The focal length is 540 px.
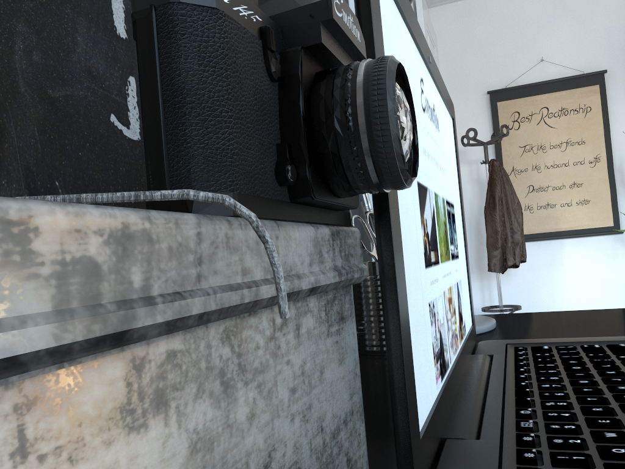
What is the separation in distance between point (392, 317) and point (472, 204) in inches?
158

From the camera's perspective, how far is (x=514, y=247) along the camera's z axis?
3496mm

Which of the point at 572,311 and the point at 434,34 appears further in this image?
the point at 434,34

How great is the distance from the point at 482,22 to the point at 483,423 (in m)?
4.26

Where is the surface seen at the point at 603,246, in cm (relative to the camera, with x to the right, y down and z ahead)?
(203, 1, 378)

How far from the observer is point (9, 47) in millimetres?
455

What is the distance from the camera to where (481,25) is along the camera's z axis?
4.05 meters

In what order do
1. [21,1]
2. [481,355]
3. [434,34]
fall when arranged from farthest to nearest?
1. [434,34]
2. [481,355]
3. [21,1]

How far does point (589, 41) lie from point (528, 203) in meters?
1.20

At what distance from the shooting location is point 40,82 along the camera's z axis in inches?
19.0

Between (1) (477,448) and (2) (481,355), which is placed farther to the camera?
(2) (481,355)

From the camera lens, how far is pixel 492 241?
3535 millimetres

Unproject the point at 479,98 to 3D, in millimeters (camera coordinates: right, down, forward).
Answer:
(1252, -1093, 4060)

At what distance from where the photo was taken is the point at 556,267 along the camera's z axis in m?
3.88

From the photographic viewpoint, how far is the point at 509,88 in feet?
12.9

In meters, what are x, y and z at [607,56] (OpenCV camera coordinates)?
(2.05, -1.31, 3.76)

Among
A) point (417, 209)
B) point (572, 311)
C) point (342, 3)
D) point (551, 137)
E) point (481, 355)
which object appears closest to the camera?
point (342, 3)

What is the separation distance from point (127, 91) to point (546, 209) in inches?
149

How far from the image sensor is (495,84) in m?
4.02

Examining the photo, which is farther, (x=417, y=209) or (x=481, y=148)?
(x=481, y=148)

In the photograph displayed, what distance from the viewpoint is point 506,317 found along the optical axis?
1005mm

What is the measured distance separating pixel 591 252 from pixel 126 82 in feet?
12.7

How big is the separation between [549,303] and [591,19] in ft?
6.61
